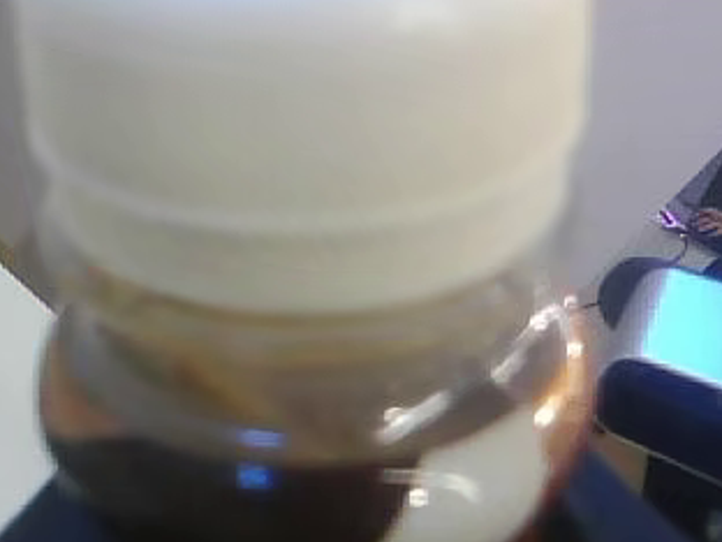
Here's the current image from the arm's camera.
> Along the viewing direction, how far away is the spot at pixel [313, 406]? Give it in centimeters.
7.8
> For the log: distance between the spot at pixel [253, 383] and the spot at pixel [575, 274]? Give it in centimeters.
140.0
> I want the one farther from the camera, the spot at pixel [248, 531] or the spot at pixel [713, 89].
spot at pixel [713, 89]
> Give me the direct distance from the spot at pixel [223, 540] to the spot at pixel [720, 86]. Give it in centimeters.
134.1
